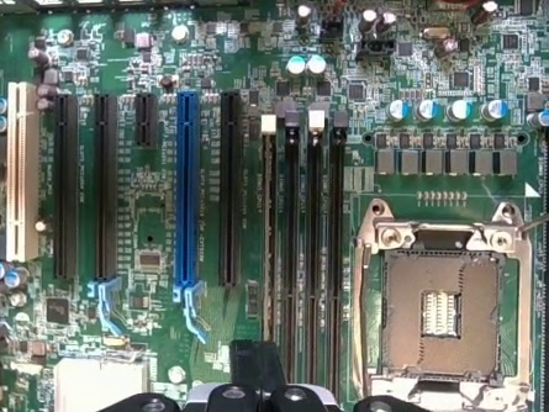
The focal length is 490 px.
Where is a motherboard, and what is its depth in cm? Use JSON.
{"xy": [143, 228], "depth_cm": 23.8}
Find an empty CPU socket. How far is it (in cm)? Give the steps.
Location: (438, 307)
Edges: (439, 378), (443, 251)
Apparent size = sqrt((443 - 439)^2 + (378 - 251)^2) = 127 px
Physical size: about 5.8 cm
Depth = focal length * physical size / apparent size = 490 * 5.8 / 127 = 22.4 cm
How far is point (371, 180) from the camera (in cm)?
22.4
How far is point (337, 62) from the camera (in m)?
0.23
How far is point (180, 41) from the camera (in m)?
0.23
